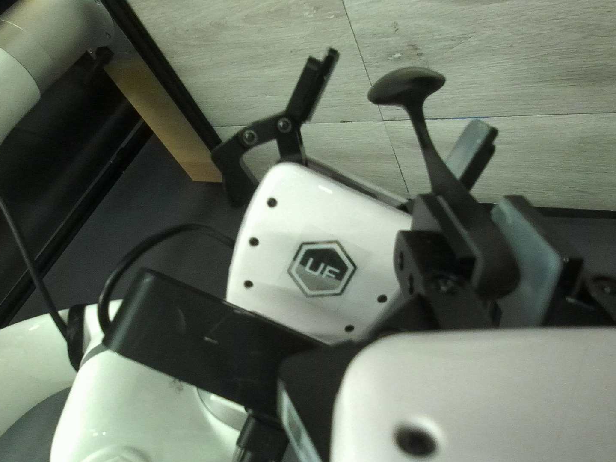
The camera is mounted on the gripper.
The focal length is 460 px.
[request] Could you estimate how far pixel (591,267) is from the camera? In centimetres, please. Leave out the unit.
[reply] 61.6
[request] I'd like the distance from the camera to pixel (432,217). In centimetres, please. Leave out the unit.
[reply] 13.9
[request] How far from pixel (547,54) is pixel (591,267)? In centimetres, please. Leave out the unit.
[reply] 30.5
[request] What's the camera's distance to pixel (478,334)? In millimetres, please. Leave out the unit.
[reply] 83
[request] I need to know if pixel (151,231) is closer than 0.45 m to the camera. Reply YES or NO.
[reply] NO.
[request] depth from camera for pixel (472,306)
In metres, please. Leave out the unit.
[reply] 0.110
